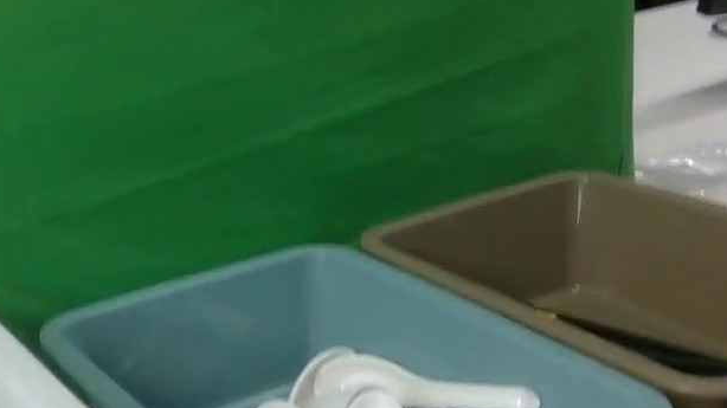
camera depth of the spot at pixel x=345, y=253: 28.8 inches
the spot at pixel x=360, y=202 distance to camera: 31.0 inches
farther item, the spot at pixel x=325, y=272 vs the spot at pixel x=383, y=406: The spot at pixel x=325, y=272
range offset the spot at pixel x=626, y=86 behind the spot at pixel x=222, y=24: 9.8 inches
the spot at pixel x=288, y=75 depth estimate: 28.3 inches
